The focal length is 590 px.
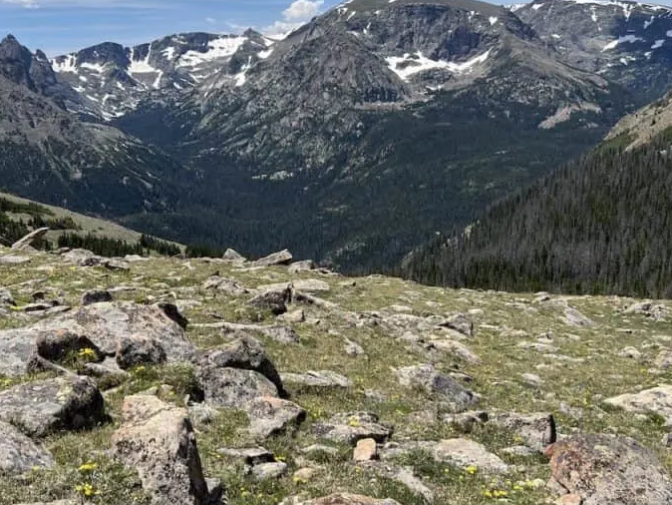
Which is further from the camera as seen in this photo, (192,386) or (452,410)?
(452,410)

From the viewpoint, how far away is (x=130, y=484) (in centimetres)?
1512

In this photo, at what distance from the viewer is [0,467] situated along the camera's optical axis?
1531 centimetres

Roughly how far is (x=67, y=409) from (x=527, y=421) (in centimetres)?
1737

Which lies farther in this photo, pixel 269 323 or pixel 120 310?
pixel 269 323

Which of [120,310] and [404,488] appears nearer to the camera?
[404,488]

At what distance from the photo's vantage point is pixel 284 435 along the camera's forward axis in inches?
842

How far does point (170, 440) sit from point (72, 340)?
11640 millimetres

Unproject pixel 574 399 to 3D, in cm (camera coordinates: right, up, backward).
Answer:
(1225, -753, -3250)

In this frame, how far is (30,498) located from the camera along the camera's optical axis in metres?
14.1

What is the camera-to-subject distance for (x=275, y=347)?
32828 mm

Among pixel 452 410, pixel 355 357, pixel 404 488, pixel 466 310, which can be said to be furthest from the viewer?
pixel 466 310

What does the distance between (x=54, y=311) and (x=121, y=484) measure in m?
19.6

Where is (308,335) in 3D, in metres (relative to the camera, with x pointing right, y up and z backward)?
(-1.69, -4.91, -35.76)

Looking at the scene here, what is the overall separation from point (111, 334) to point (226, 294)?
18.2 meters

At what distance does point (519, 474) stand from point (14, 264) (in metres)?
45.1

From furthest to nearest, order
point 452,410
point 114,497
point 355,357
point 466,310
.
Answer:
1. point 466,310
2. point 355,357
3. point 452,410
4. point 114,497

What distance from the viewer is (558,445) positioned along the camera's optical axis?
69.5 feet

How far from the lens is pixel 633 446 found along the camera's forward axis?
2065cm

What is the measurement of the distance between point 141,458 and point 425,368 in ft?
61.1

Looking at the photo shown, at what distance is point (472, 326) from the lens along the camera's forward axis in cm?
4959

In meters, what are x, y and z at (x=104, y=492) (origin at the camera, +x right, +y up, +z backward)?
(-5.68, -5.84, -14.66)

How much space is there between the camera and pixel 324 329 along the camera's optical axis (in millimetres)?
37643
